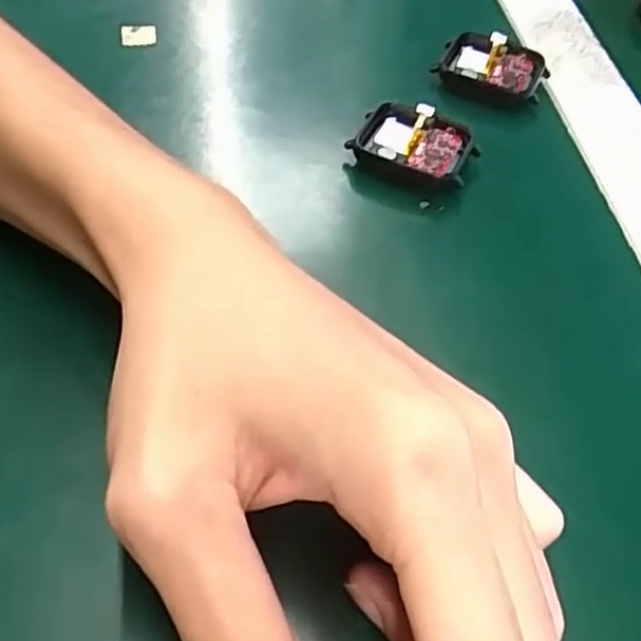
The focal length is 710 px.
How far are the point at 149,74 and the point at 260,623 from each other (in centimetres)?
25.1

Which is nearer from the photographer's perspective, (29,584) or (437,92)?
(29,584)

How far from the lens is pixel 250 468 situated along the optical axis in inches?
5.98

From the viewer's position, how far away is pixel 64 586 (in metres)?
0.178

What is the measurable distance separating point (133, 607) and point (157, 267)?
8.5 centimetres

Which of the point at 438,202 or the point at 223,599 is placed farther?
the point at 438,202

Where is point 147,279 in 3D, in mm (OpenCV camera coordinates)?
(-44, -10, 179)

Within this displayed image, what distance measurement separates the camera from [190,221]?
190 millimetres

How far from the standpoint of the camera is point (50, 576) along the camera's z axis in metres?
0.180

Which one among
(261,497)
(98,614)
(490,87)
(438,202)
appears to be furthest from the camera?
(490,87)

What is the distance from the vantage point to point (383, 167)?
0.912ft

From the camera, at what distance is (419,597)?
0.134 metres

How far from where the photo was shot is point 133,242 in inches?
7.18

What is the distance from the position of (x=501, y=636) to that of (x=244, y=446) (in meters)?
0.062

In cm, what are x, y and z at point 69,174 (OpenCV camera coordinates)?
(-6.9, -4.0, 19.3)

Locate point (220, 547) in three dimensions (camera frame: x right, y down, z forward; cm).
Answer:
(-2.0, 4.5, 14.3)

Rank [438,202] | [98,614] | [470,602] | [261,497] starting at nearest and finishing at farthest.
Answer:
[470,602] < [261,497] < [98,614] < [438,202]

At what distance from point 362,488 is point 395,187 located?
0.167 m

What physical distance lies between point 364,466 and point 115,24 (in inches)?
10.89

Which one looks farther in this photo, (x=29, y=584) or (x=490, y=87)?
(x=490, y=87)

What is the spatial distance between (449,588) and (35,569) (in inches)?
4.27

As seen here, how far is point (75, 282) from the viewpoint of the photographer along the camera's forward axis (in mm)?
225

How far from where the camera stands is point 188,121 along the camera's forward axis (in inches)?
11.72
